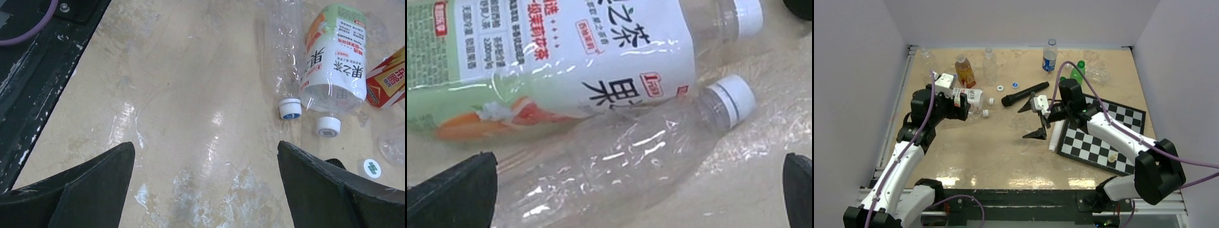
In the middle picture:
1. What is the forward (approach-axis) distance from the jaw tips to the green-and-white label at (546, 46) (inches)? Roughly is fine. Just the number.
5
2. Is the white cap at (745, 10) less than 10 inches from where the fingers end?
Yes
3. How much left-right adjustment before the fingers are lined up with the green-and-white label at (546, 46) (inches)? Roughly is fine. Just the number. Positive means right.
-2
